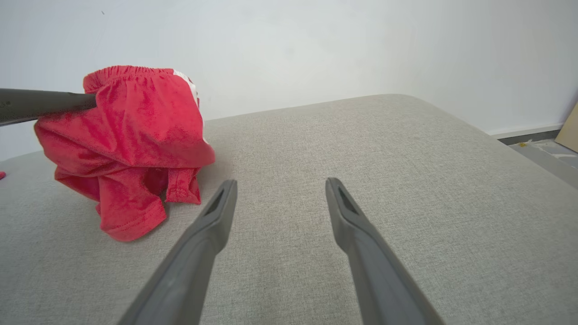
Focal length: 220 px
[INFO] the spot at pixel (337, 63) distance from lens (cm): 60.9
[INFO] the spot at pixel (302, 294)/the spot at pixel (121, 206) farther from lens: spot at pixel (121, 206)
[INFO] farther of the spot at pixel (313, 258) and the spot at pixel (249, 21): spot at pixel (249, 21)
[INFO] the spot at pixel (302, 294) to the spot at pixel (200, 234) dist (cm): 12.5
[INFO] more remote of the spot at pixel (108, 107) and the spot at pixel (200, 234): spot at pixel (108, 107)
